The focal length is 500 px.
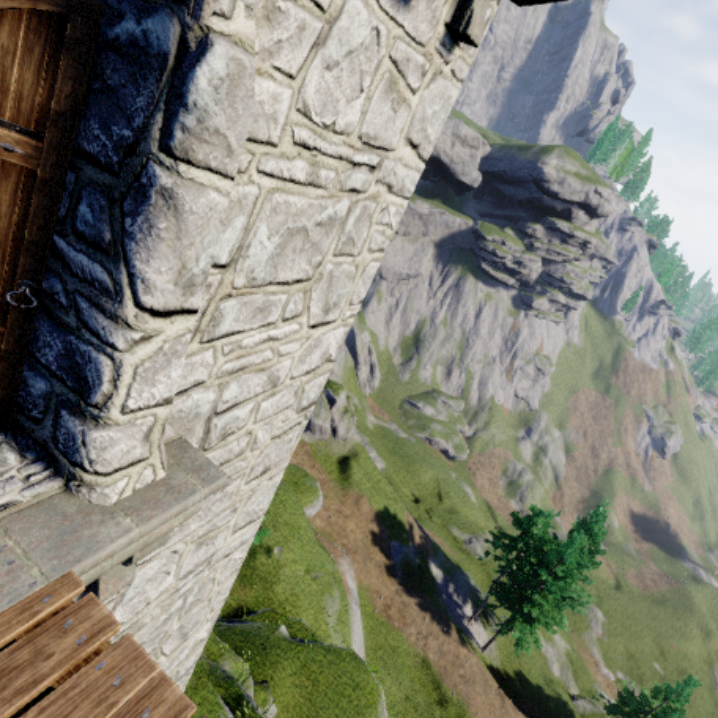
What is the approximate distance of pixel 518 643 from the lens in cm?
3865

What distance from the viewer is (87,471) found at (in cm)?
320

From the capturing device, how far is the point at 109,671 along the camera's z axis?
103 inches

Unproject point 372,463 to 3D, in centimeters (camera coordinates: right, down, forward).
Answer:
(138, 919, 4687)

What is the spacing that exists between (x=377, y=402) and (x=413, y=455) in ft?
35.4

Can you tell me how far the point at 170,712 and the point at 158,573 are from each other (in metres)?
2.95

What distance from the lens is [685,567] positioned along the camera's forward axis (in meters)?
77.6

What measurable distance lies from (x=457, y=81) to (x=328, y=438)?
4255 centimetres

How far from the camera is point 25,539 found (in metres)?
2.95

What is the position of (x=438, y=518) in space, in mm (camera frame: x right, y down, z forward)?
(9054, 17399, 57915)

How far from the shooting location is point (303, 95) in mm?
2949

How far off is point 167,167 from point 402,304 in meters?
76.7

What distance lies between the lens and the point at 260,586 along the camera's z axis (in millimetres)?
25030

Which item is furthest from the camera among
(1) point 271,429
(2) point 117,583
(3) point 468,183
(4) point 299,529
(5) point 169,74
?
(3) point 468,183

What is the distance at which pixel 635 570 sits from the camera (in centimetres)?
7232

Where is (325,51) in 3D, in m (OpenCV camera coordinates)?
(-0.20, -1.87, 2.87)

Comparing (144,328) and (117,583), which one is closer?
(144,328)

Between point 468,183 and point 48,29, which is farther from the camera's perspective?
point 468,183

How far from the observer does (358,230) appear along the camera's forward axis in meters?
4.57

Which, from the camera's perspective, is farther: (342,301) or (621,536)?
(621,536)

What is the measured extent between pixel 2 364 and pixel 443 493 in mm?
63111

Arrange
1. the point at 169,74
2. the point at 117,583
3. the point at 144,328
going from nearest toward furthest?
the point at 169,74, the point at 144,328, the point at 117,583

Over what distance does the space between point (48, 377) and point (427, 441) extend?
229ft
